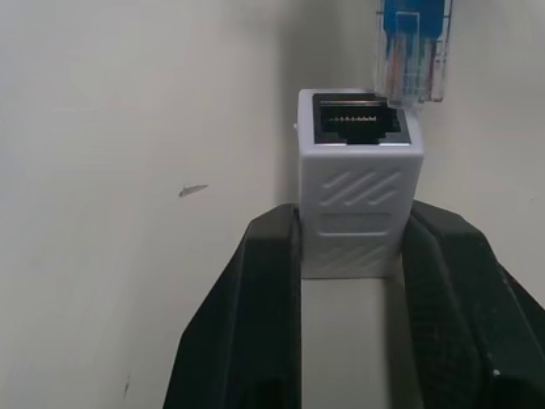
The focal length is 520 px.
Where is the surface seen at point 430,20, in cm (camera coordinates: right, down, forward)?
(2.5, -2.9, 7.9)

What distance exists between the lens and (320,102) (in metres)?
0.089

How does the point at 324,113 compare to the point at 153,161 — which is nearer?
the point at 324,113

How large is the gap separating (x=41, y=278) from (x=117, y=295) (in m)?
0.018

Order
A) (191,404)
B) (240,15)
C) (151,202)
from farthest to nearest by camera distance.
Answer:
1. (240,15)
2. (151,202)
3. (191,404)

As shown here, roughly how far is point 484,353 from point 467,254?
0.016 m

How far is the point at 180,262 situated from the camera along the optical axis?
11.2 cm

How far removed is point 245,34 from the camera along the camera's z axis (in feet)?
0.545

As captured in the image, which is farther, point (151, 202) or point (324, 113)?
point (151, 202)

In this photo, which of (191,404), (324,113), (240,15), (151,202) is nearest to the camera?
(191,404)

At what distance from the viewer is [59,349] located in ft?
0.341

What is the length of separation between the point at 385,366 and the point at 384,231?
0.079 ft

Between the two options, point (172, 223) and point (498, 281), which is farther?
point (172, 223)

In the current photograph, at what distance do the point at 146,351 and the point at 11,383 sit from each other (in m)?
0.025

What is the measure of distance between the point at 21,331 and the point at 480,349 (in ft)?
0.289

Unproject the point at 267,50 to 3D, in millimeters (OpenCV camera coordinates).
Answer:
(-1, -48, 160)

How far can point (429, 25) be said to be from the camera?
0.079 m

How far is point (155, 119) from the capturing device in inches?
5.63

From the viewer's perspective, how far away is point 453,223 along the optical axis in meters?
0.082

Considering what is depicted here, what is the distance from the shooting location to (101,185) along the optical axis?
0.424ft

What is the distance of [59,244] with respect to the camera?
0.119 metres

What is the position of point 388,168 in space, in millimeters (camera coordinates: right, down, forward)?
(19, -6, 83)

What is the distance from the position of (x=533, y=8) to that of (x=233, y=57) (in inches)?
3.94
